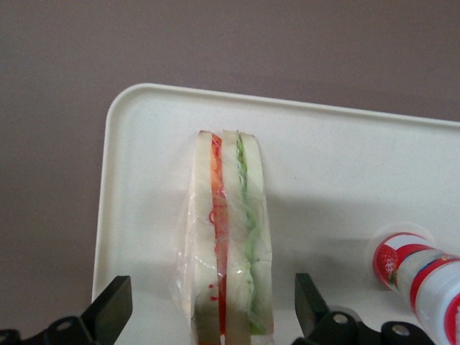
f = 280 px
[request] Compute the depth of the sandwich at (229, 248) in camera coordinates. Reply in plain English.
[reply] Somewhere near 14.9 cm.
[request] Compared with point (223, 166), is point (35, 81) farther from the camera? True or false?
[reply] true
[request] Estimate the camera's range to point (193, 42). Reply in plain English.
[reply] 22.6 cm, roughly.
